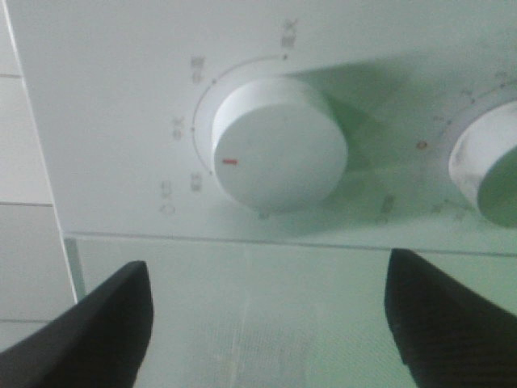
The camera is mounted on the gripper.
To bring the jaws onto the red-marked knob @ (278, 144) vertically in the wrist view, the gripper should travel 4.3 cm up.
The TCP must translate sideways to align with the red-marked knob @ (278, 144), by 0.5 cm right.
